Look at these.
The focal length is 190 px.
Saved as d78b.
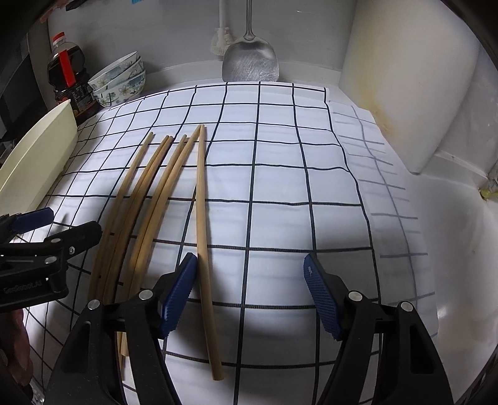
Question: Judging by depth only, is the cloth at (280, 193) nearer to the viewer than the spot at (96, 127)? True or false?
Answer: True.

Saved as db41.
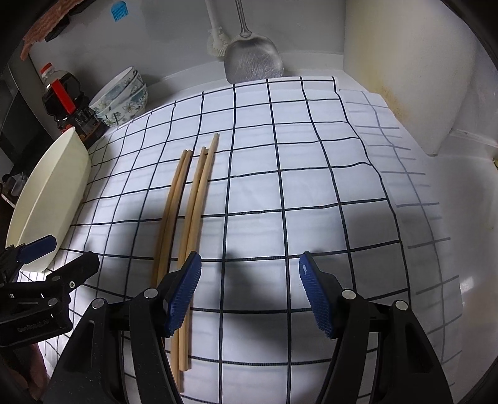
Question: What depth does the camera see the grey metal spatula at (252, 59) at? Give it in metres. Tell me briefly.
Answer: 0.22 m, roughly.

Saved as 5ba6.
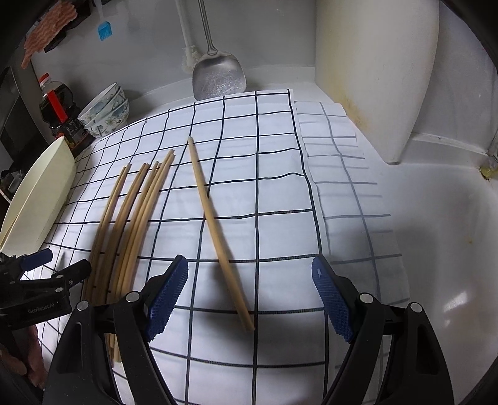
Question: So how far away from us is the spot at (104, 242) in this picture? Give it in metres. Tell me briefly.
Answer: 0.17 m.

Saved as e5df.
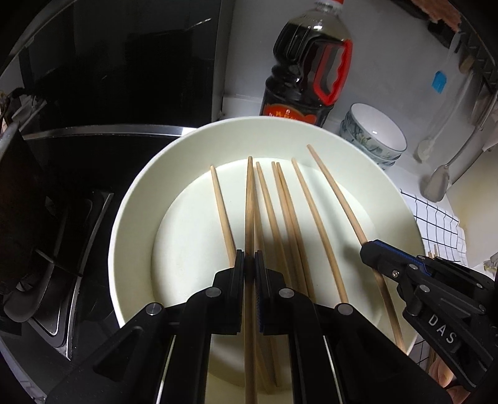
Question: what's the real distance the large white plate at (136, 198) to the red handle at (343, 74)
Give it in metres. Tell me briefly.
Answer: 0.25 m

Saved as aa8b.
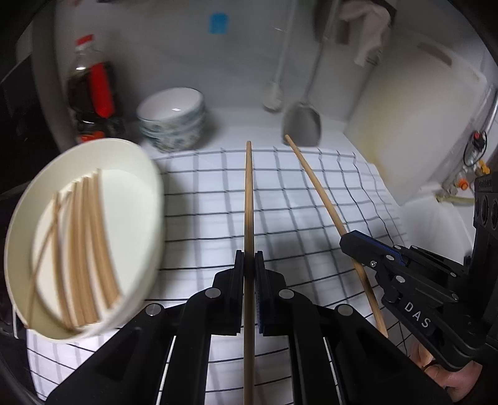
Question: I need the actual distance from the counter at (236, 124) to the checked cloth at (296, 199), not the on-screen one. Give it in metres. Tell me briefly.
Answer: I get 0.23 m.

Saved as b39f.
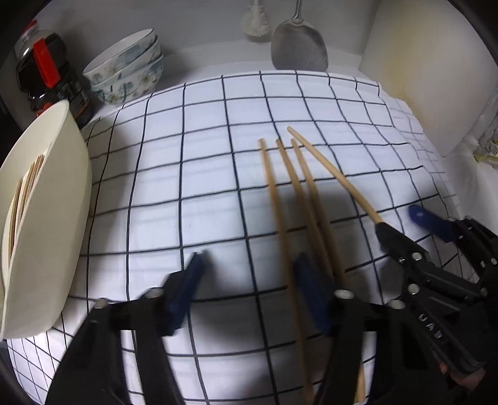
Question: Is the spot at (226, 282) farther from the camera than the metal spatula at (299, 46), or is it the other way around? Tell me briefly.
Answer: The metal spatula at (299, 46) is farther.

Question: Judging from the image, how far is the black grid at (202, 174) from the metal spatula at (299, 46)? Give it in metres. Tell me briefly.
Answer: Close to 0.23 m.

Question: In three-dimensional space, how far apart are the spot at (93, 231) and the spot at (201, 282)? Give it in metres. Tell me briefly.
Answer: 0.11 m

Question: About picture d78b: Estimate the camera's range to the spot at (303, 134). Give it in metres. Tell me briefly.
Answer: It's 0.20 m away.

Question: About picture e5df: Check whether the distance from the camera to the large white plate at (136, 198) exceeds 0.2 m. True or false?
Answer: False.

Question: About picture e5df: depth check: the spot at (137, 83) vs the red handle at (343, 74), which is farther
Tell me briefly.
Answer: The spot at (137, 83), by depth.

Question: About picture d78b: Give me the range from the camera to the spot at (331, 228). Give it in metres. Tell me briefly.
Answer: About 0.14 m from the camera.

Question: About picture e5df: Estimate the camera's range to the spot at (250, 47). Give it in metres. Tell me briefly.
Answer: 0.23 m.

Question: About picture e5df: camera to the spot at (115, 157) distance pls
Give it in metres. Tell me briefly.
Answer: The depth is 0.25 m.

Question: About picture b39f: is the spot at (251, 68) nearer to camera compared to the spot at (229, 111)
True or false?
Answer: False.

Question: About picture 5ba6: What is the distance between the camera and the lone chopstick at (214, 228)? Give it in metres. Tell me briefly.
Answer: Roughly 0.16 m from the viewpoint.

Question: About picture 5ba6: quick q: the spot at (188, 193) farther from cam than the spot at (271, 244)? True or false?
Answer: True.

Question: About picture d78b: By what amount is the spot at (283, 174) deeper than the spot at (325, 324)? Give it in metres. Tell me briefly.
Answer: I'd say 0.09 m.

